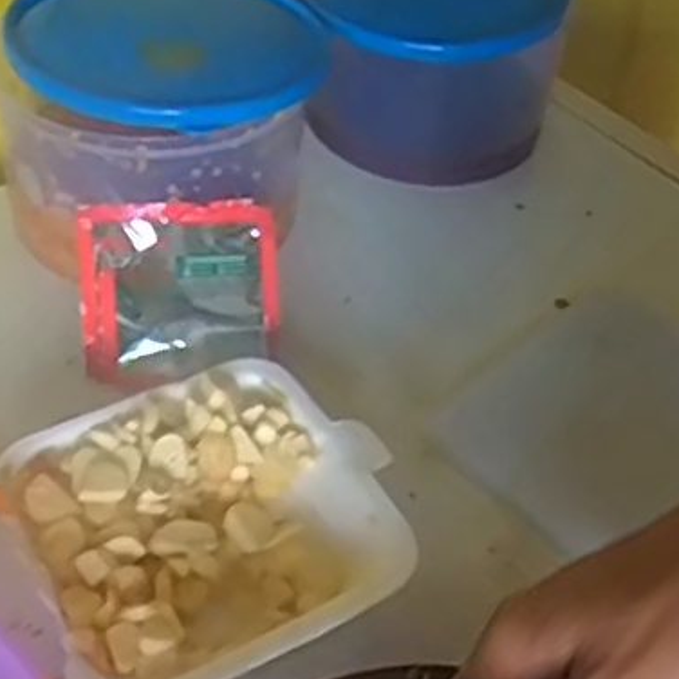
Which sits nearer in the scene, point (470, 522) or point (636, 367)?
point (470, 522)

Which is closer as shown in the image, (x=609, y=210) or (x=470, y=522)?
(x=470, y=522)

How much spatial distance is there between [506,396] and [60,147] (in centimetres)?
22.5

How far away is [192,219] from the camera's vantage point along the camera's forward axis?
18.79 inches

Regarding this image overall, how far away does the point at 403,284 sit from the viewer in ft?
1.760

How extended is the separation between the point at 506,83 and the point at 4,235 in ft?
0.864

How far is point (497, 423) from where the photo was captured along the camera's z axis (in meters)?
0.473

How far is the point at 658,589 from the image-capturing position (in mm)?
272

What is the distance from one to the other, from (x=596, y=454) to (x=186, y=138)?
22.2 centimetres

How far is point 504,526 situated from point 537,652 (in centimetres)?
14.9

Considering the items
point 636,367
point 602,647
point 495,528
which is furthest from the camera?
point 636,367

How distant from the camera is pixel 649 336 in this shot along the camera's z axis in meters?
0.505

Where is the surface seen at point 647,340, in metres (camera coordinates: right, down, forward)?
(0.147, 0.000, 0.504)

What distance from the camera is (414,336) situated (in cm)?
51.5

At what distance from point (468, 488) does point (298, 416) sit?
80 millimetres

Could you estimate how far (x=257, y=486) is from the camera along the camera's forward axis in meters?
0.428

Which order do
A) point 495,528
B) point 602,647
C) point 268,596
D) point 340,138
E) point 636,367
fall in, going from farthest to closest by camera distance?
point 340,138
point 636,367
point 495,528
point 268,596
point 602,647

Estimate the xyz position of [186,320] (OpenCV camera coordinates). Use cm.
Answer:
(-6.8, -0.9, 47.5)

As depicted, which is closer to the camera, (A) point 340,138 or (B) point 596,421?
(B) point 596,421

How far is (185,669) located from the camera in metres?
0.356

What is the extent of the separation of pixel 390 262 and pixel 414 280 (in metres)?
0.017

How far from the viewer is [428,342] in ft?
1.689

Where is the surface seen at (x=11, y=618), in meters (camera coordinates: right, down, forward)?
(-0.119, 0.101, 0.395)
